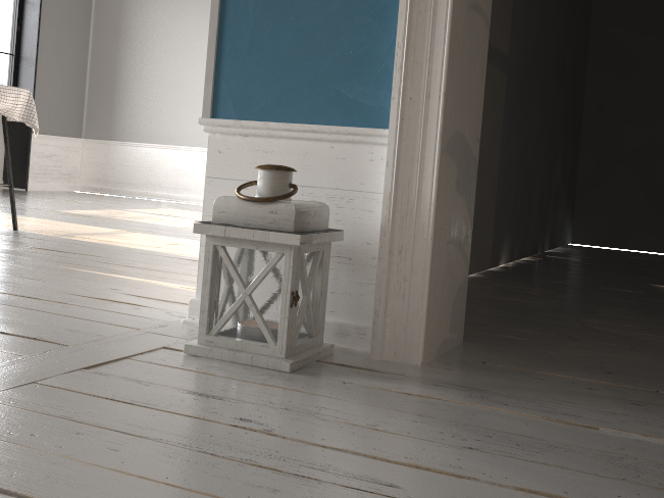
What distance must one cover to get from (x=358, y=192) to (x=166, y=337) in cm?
64

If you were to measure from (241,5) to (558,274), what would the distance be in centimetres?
314

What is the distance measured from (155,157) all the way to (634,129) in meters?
4.88

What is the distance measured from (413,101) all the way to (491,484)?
1.10m

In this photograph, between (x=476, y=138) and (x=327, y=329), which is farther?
(x=476, y=138)

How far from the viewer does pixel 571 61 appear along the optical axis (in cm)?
708

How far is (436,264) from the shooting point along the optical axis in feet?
7.73

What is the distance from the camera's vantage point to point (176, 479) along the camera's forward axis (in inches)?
54.0

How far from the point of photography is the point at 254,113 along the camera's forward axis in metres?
2.51

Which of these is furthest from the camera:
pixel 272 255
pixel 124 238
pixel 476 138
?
pixel 124 238

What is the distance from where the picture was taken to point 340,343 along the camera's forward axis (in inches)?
95.5

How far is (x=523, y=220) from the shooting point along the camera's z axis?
585cm

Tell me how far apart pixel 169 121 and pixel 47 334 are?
754 centimetres

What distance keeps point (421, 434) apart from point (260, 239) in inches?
25.2

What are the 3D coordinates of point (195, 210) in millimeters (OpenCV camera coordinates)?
(-1253, -352, 8226)

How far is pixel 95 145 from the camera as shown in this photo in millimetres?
9956

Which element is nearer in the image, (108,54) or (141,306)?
(141,306)

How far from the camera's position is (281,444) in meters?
1.58

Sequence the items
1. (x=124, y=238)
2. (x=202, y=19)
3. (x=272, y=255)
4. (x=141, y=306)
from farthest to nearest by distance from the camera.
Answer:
(x=202, y=19), (x=124, y=238), (x=141, y=306), (x=272, y=255)

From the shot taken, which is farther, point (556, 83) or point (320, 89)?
point (556, 83)

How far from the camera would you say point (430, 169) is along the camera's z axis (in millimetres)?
2292

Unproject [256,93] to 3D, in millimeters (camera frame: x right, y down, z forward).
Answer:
(-212, -436, 2500)

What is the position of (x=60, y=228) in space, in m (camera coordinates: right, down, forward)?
(-1.61, -0.12, 5.32)
